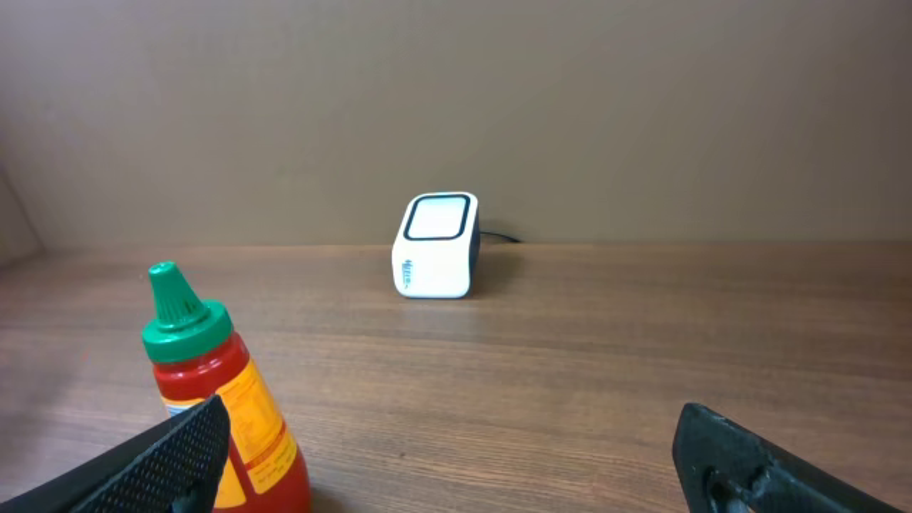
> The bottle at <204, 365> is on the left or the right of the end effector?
Hmm, left.
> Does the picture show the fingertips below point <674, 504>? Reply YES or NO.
NO.
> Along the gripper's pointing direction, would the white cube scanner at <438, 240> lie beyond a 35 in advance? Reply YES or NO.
NO.
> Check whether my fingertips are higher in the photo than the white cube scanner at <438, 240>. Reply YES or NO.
NO.
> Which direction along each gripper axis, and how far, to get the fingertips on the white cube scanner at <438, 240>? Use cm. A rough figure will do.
It's 2 cm to the left, 13 cm down and 40 cm forward.
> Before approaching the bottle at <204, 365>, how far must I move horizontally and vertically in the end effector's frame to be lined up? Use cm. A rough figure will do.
The alignment correction needed for the bottle at <204, 365> in the gripper's frame is 12 cm to the left and 7 cm down.
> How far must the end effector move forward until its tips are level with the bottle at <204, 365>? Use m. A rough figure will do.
0.10 m along the approach axis.
